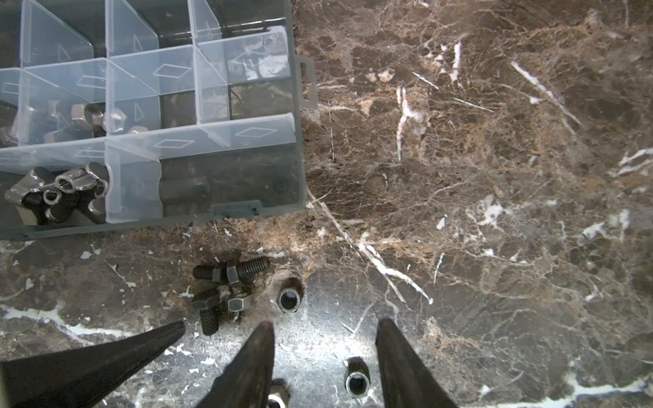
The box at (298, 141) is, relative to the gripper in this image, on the left.
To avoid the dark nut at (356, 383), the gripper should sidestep left.
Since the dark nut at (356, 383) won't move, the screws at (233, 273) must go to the right in the image to meet it.
